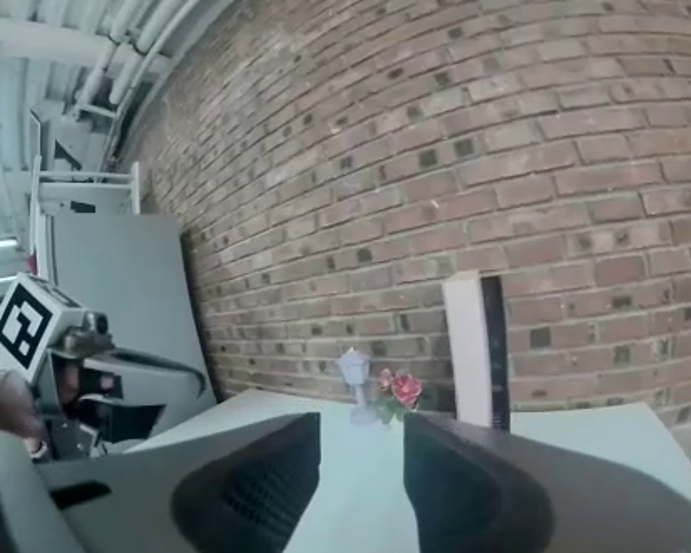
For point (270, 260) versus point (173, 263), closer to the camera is point (270, 260).
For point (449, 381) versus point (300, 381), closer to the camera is point (449, 381).
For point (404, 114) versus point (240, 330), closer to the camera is point (404, 114).
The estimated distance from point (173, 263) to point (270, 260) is 0.486 metres.
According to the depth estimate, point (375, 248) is 0.590 metres from the camera.
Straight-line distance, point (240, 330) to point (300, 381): 0.316 metres.
